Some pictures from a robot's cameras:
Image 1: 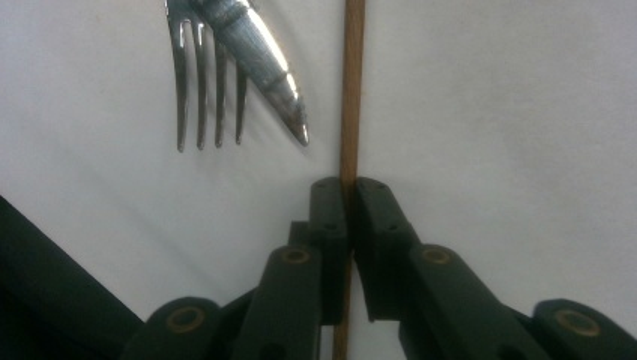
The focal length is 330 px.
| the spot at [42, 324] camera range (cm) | 11.9 |
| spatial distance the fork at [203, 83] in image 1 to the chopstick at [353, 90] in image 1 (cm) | 4.8 |
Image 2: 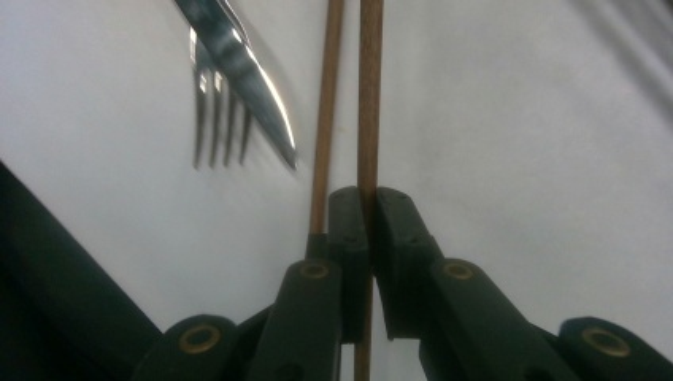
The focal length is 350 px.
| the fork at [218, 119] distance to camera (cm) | 13.9 |
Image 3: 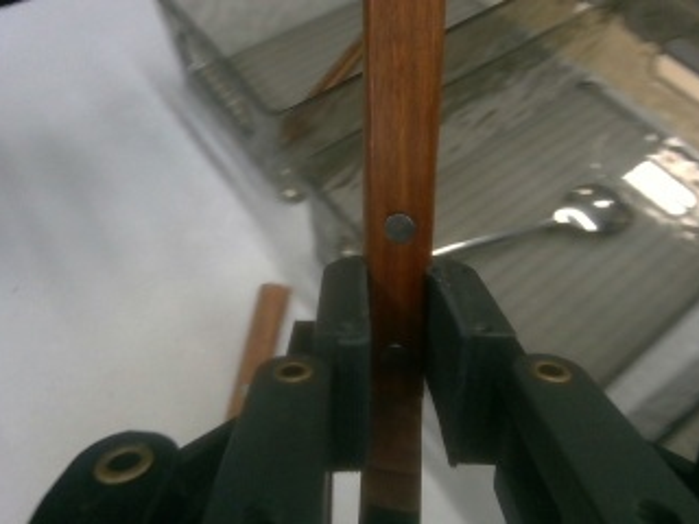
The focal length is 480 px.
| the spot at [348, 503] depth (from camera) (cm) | 22.0 |
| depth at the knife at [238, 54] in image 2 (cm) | 13.5 |
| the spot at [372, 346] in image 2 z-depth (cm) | 13.7 |
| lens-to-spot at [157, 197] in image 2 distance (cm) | 14.1 |
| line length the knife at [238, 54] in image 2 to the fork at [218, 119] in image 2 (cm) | 2.7 |
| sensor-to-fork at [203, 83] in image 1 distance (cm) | 10.3 |
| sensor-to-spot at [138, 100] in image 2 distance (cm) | 14.0 |
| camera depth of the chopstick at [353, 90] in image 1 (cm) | 10.3 |
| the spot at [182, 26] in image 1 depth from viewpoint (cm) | 10.0 |
